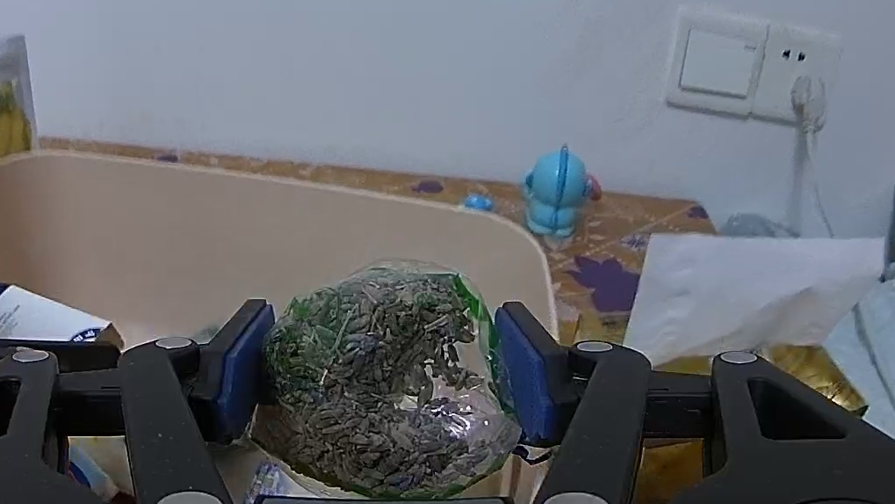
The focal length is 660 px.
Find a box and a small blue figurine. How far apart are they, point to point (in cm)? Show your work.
Box: at (39, 317), depth ≈ 21.2 cm
Small blue figurine: at (559, 197), depth ≈ 48.7 cm
Offset across the image ≈ 26.0 cm
Depth offset = 48.7 - 21.2 = 27.5 cm
Total distance = sqrt(offset across the image^2 + depth offset^2) = sqrt(26.0^2 + 27.5^2) = 37.8 cm
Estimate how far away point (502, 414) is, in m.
0.111
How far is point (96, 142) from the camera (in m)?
0.639
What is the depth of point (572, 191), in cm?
48.6
